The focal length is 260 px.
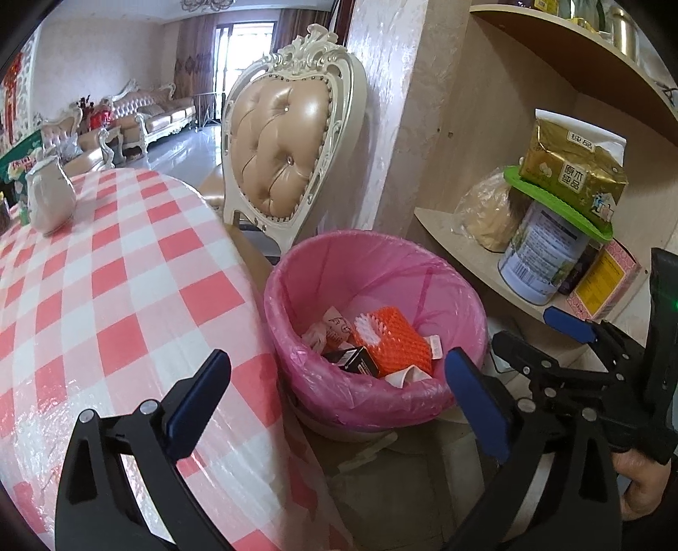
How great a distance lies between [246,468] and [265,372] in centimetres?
8.3

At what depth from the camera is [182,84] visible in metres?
3.470

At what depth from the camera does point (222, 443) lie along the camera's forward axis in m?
0.147

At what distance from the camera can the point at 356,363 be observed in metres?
0.255

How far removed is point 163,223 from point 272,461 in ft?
1.161

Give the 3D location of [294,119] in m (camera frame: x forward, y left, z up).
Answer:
(0.465, 0.090, 0.330)

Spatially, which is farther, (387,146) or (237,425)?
(387,146)

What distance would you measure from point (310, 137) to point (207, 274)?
0.350 metres

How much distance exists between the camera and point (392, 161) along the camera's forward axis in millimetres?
383

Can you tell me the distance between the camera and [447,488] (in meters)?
0.641

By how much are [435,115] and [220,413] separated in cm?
45.8

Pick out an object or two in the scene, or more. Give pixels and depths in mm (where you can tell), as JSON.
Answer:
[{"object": "padded chair", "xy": [284, 161], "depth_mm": 536}, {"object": "small black box", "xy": [356, 360], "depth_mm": 258}, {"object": "red-and-white checked cloth", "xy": [106, 297]}, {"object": "orange foam net", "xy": [394, 343]}, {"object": "pink bag", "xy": [382, 394], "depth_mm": 173}, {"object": "white jug", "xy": [49, 199]}]

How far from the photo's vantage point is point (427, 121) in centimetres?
33.3

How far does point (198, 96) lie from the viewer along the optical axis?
3.683 m

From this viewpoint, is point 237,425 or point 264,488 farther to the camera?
point 237,425

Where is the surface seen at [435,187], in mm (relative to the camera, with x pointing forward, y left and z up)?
(392, -162, 151)

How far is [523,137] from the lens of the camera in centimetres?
30.4

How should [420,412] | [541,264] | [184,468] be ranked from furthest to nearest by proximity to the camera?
[541,264], [420,412], [184,468]
